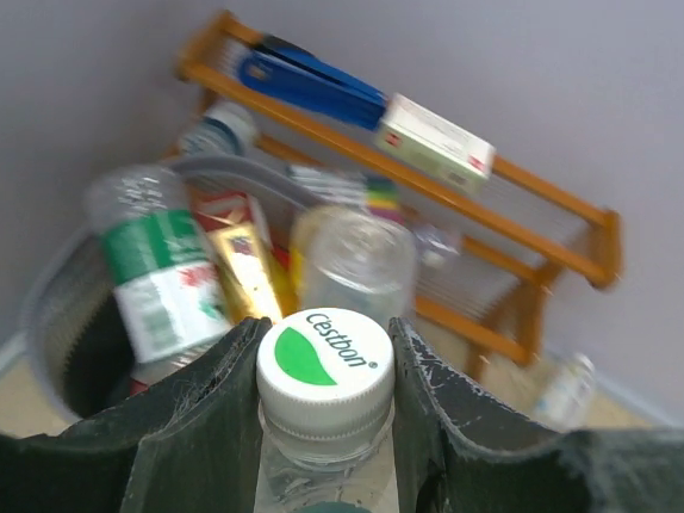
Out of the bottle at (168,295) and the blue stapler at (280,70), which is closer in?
bottle
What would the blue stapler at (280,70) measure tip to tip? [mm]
144
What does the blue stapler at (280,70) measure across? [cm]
5.0
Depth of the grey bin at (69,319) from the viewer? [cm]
35.4
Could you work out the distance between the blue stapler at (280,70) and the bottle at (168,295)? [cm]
26.7
